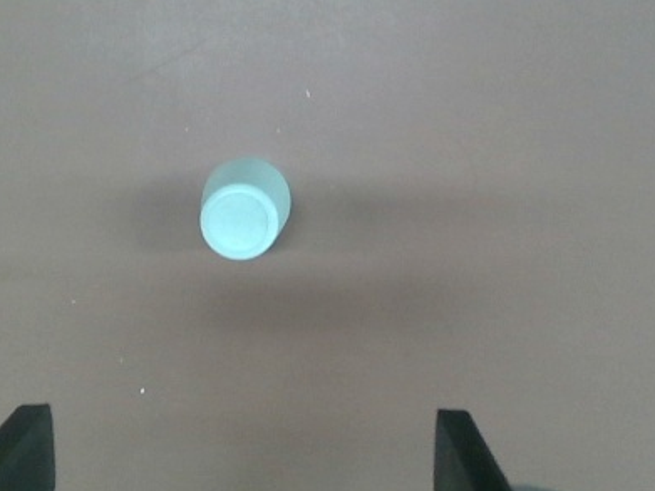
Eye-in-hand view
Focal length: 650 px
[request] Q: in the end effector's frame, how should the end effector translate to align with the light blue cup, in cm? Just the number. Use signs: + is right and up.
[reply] -2.0, +2.1
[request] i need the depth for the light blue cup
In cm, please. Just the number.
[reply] 46.1
